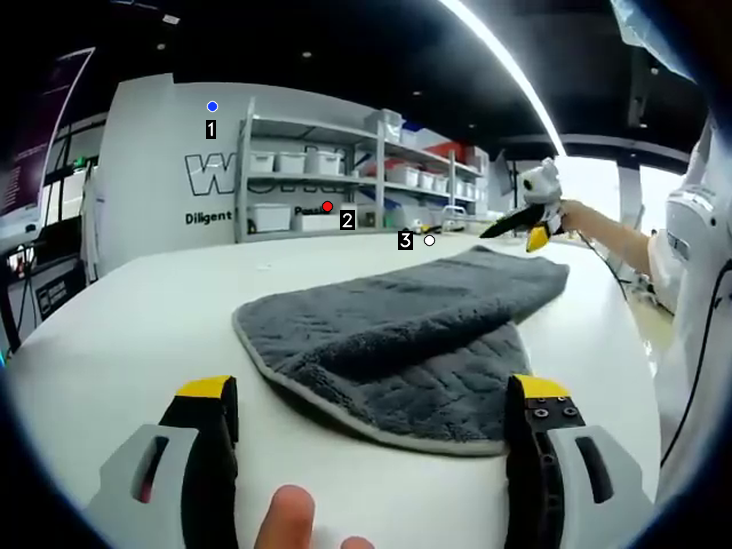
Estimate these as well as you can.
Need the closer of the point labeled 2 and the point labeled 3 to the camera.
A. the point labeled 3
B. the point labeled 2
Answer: A
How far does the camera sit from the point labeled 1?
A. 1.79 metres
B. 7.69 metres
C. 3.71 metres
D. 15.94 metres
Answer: A
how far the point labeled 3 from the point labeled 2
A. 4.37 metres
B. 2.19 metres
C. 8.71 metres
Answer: B
